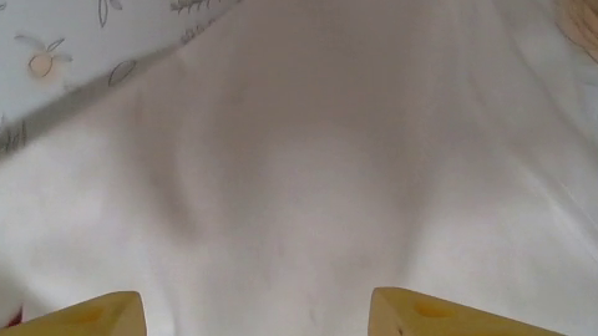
> Does the hand have to go higher or lower in its camera image to point at the white cloth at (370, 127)?
A) up B) down
A) up
> In this picture, the white cloth is left of the gripper or right?
A) left B) right
B) right
> Along the gripper's pointing direction, would the white cloth lie beyond a 3cm advance?
A) No B) Yes
B) Yes
